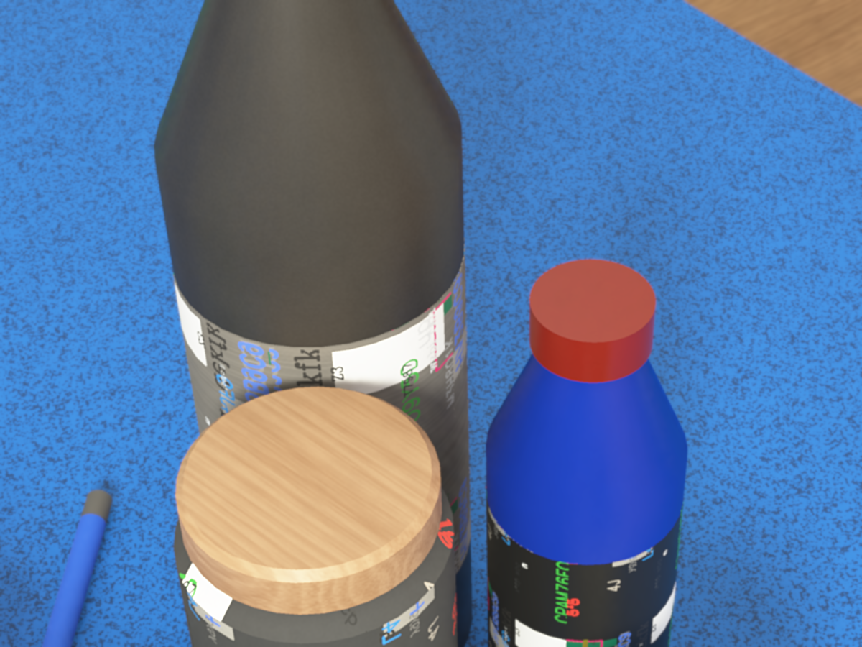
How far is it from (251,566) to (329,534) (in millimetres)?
19

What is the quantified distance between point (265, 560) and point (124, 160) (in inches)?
15.02

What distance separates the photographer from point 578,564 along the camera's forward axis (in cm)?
45.1

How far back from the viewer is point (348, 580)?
0.40 m

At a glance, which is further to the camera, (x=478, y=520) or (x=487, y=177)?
(x=487, y=177)

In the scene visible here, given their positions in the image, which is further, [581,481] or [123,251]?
[123,251]

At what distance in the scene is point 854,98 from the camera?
179.5 centimetres

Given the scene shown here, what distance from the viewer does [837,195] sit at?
0.71 metres

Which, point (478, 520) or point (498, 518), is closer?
point (498, 518)

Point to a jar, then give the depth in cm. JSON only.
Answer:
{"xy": [315, 527], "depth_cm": 40.2}

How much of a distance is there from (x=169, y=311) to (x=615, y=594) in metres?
0.27

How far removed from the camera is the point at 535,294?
0.43 meters

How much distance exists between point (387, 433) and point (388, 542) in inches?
1.33

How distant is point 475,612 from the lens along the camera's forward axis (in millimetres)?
564

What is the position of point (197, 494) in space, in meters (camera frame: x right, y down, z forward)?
(-0.054, 0.039, 0.411)

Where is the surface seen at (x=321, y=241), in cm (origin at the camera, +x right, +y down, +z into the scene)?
(-2.5, -1.9, 41.5)

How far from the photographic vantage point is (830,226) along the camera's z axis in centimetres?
70.1

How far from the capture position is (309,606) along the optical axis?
1.308ft
